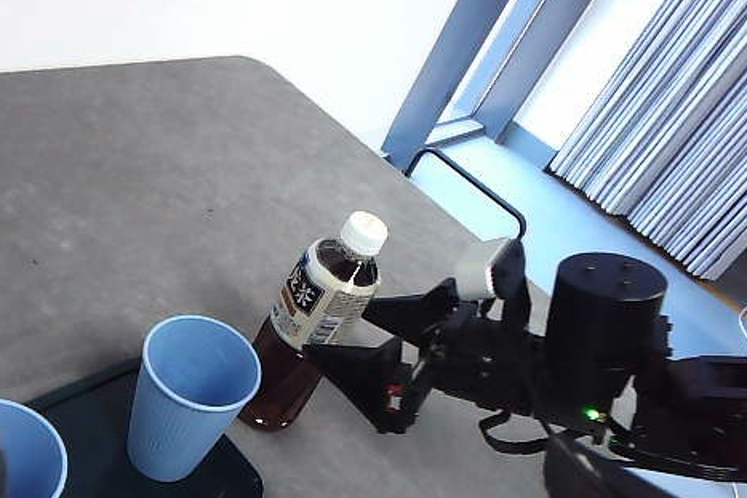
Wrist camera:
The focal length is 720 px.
Q1. In a y-up frame laid over the photo, is the y component of the offset vector from the cap at column 363, row 232 toward the blue cup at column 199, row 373 positive or negative?
A1. negative

Q2. From the camera's angle, does the bottle at column 327, row 292 head right if it's pushed at the blue cup?
A2. no

Q3. Should a rope on the blue cup be pulled rightwards to centre it in the frame?
A3. yes

